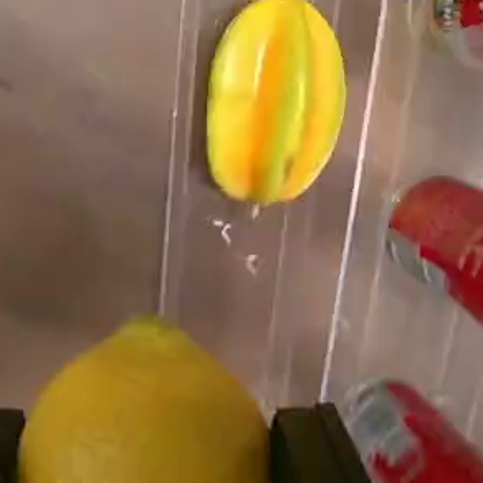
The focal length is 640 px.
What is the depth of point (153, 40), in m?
0.335
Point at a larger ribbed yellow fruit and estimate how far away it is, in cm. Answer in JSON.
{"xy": [275, 96], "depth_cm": 29.9}
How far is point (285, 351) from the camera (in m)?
0.416
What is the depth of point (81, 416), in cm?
12.7
